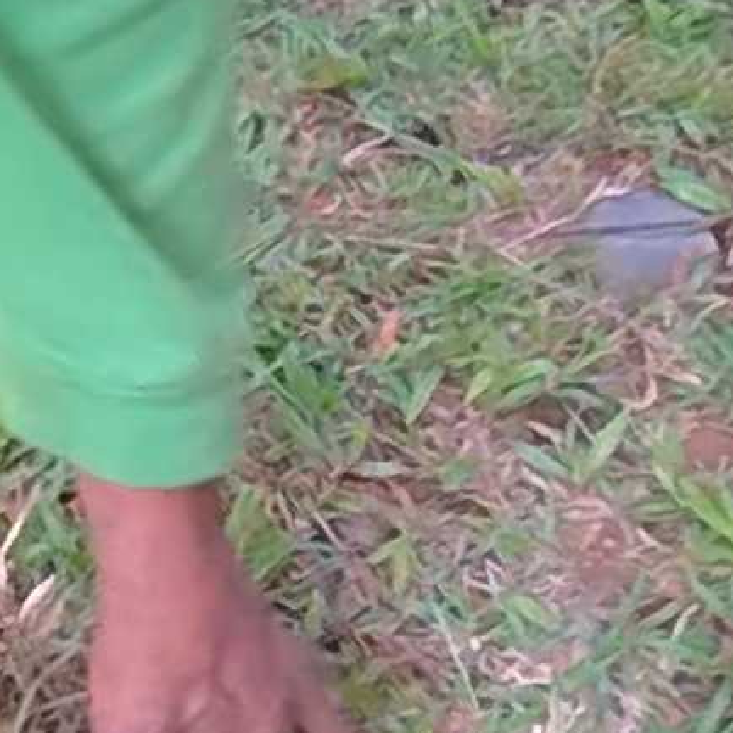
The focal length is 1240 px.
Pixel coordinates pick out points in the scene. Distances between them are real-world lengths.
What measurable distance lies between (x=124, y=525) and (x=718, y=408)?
364mm

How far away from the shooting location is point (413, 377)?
2.158 feet

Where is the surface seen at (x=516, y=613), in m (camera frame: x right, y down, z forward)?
(0.067, 0.112, 0.563)

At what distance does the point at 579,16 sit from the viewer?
2.769 feet

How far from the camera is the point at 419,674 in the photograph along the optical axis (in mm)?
553

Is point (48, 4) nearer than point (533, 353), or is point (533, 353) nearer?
point (48, 4)

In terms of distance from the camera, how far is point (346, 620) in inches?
22.53

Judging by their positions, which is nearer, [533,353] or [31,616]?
[31,616]

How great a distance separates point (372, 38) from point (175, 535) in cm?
53.8

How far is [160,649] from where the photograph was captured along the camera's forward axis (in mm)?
381

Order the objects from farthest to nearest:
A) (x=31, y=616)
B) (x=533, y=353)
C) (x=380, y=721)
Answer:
(x=533, y=353), (x=380, y=721), (x=31, y=616)

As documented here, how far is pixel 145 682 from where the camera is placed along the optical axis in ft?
1.26

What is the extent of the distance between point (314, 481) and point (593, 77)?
329 millimetres

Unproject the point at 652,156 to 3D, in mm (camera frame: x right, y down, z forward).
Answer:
(164, -120, 744)

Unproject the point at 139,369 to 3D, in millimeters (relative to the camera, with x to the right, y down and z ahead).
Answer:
(-61, 1, 331)

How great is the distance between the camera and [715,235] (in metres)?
0.70

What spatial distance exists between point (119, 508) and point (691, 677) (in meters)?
0.29

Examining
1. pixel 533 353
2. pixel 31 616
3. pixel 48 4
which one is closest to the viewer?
pixel 48 4

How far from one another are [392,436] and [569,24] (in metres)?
0.35

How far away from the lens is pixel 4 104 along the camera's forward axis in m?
0.27

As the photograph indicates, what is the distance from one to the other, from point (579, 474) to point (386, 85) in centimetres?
31.2

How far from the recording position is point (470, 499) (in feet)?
1.99
